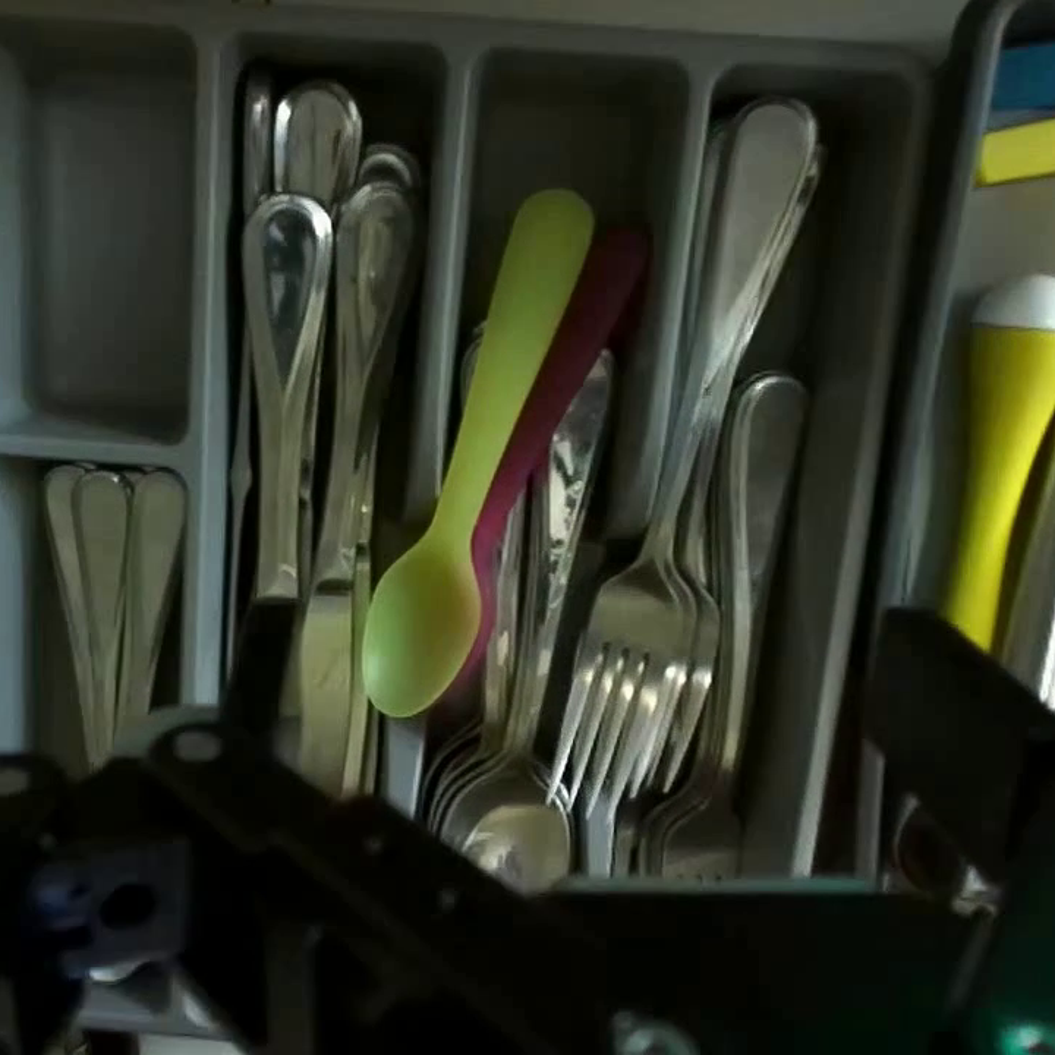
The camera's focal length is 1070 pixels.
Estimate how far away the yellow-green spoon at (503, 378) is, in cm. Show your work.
Real size ≈ 15.9 cm
Opposite edges: (391, 714), (566, 191)
Size in pixels = √((566 - 391)² + (714 - 191)²) = 552 px
Distance = focal length · real size / size in pixels = 1070 · 15.9 / 552 = 30.8 cm
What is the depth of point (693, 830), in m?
0.339
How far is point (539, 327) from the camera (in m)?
0.304
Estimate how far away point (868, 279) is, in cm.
29.1
